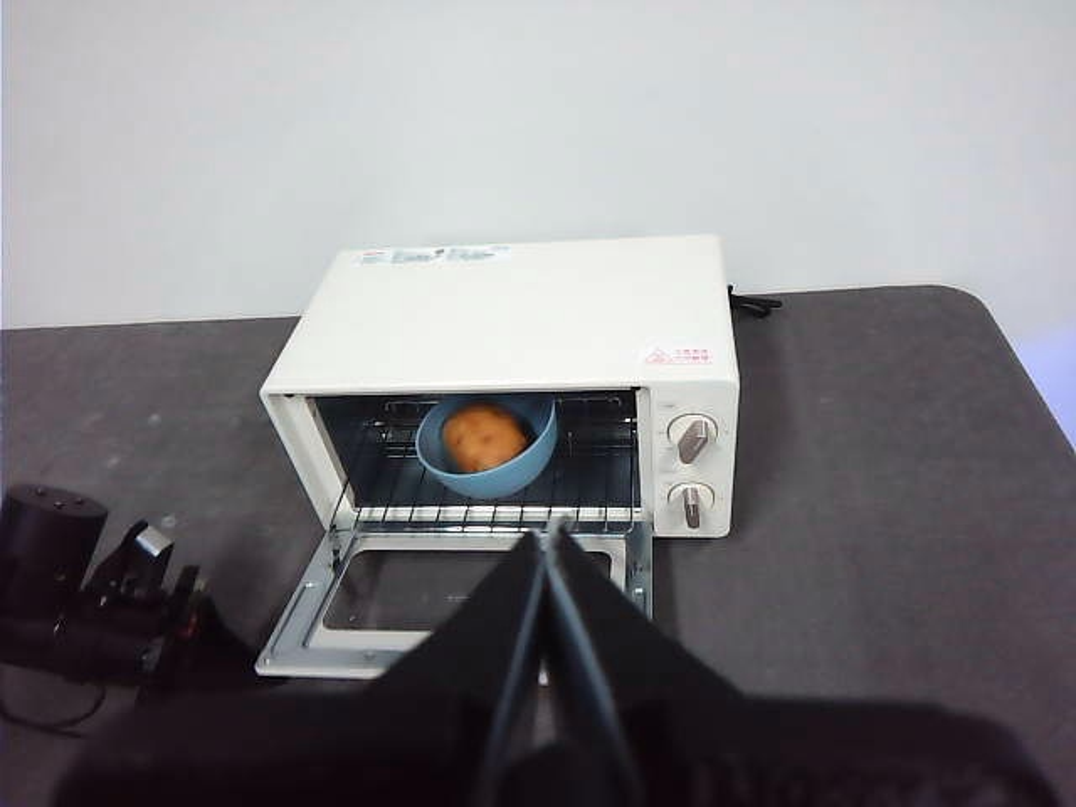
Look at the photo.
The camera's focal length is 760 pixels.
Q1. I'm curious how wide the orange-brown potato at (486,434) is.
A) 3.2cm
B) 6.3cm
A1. B)

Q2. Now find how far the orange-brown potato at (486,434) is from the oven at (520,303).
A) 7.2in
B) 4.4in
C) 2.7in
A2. B)

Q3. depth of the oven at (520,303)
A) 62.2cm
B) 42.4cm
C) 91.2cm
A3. A)

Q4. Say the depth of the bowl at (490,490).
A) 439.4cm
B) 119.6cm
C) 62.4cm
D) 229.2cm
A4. C)

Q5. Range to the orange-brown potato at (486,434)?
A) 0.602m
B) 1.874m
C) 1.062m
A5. A)

